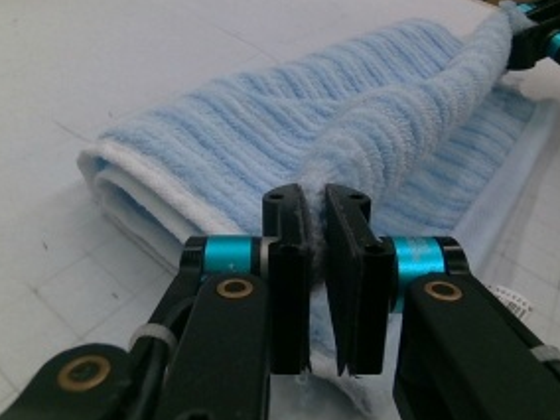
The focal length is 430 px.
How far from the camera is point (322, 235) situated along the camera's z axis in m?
0.10

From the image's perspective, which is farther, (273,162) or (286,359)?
(273,162)

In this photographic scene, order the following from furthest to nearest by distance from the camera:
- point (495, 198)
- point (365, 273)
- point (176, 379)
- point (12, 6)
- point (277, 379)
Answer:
point (12, 6) → point (495, 198) → point (277, 379) → point (365, 273) → point (176, 379)

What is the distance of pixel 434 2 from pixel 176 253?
0.45 meters

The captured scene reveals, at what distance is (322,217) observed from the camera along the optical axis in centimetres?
10.0

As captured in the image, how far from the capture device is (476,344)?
0.192 feet

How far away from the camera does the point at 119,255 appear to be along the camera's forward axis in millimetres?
144

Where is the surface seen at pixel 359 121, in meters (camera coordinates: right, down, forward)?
(0.030, -0.033, 0.161)

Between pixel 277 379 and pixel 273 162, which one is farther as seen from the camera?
pixel 273 162

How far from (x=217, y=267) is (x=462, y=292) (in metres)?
0.04

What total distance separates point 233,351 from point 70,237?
0.11 m

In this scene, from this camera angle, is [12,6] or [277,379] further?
[12,6]

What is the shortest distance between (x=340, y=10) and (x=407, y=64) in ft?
0.56

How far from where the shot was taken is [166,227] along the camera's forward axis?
12.5 cm

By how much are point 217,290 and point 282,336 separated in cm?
1.9

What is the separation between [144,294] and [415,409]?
93 millimetres

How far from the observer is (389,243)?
80mm

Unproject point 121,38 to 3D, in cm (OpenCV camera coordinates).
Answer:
(-9.8, -10.6, 25.7)

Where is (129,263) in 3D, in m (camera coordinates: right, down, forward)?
(-0.051, 0.018, 0.143)

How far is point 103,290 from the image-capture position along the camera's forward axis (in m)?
0.14

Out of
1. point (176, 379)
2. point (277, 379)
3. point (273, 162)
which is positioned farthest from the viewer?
point (273, 162)

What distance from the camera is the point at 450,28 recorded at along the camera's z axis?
15.92 inches

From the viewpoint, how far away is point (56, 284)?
0.13 meters
